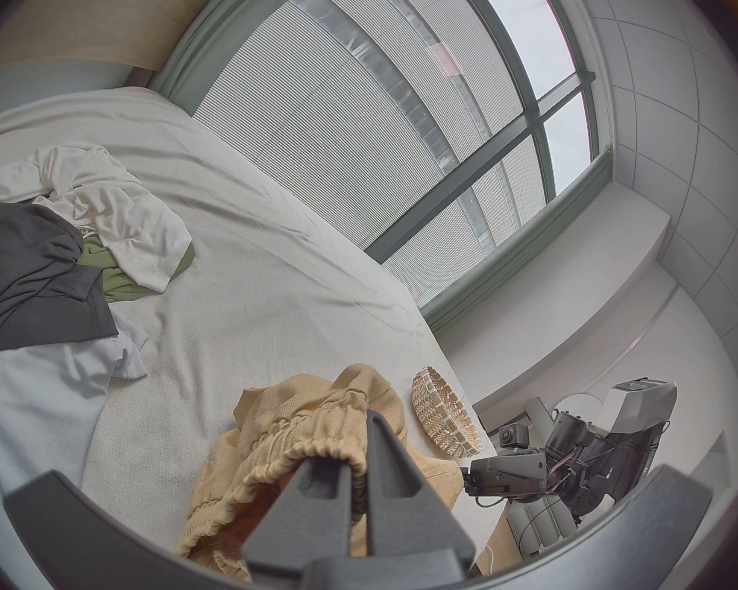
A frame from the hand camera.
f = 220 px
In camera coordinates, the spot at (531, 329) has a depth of 164.4 cm.
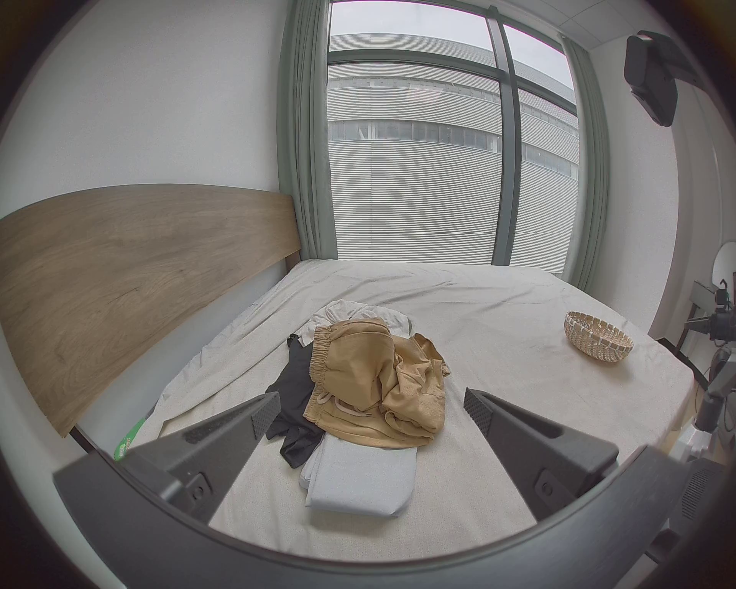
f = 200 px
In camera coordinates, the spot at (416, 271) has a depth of 117.8 cm.
